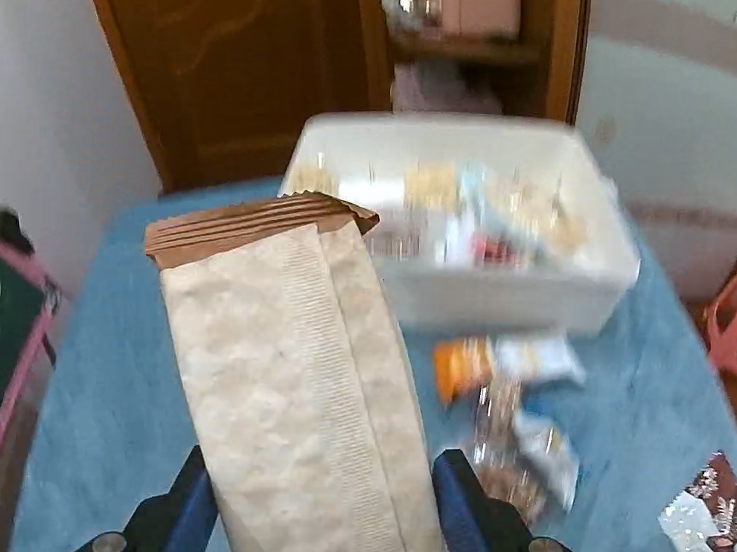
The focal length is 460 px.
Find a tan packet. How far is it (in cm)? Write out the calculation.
Pixel: (303, 434)
Edges: (204, 457), (417, 399)
Size in pixels = √((417 − 204)² + (457 − 399)²) = 221 px
Actual size ≈ 5.3 cm
Distance from the camera = focal length × actual size / size in pixels = 460 × 5.3 / 221 = 11.0 cm
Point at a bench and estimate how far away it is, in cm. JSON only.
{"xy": [117, 360], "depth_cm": 41.5}
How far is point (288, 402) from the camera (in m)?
0.11
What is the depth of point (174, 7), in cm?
115.5
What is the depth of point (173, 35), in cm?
123.9
